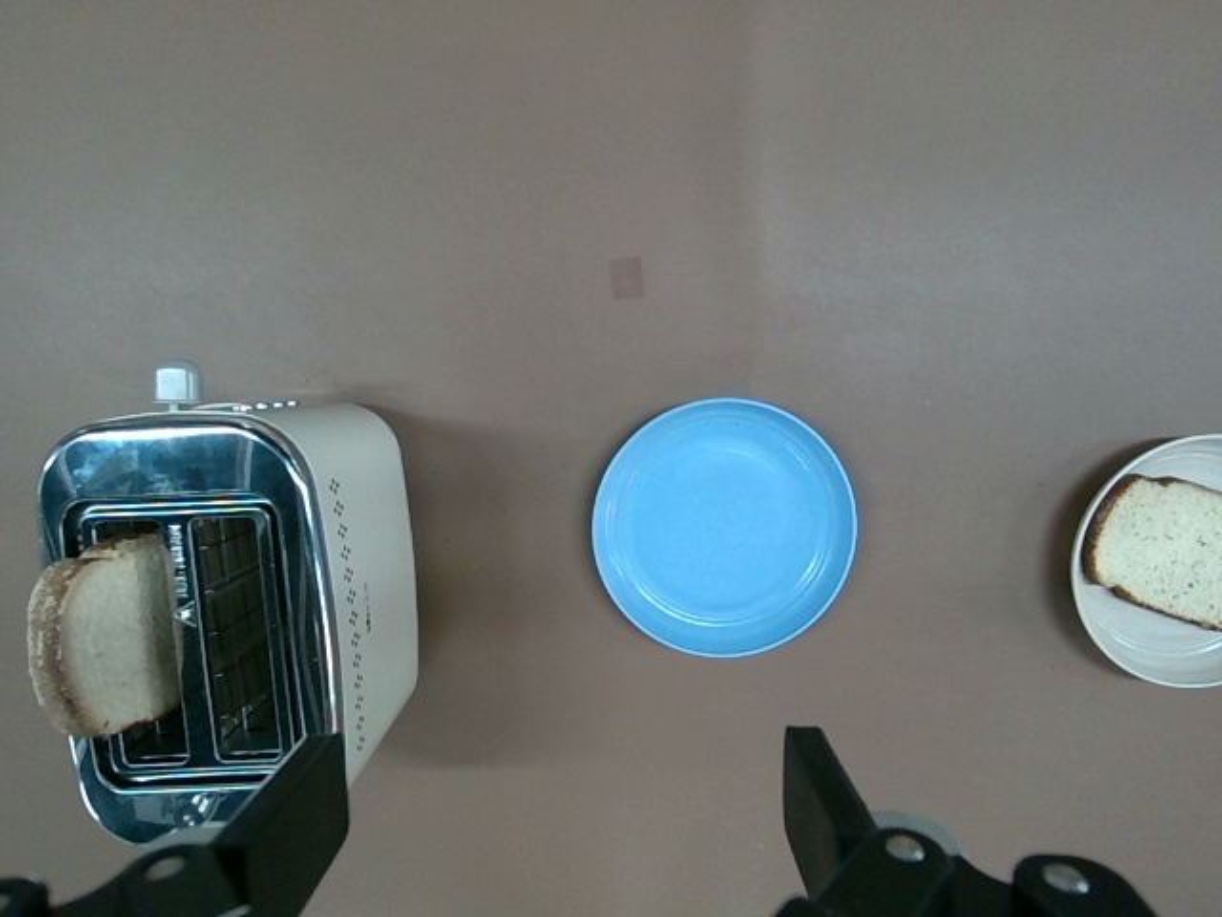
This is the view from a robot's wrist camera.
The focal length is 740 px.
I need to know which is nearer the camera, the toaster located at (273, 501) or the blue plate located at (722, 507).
Should be the toaster.
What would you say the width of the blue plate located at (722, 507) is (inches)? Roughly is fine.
8 in wide.
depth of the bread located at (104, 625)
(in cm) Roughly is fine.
I'd say 38 cm.
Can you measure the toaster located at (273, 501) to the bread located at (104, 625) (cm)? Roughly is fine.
They're about 10 cm apart.
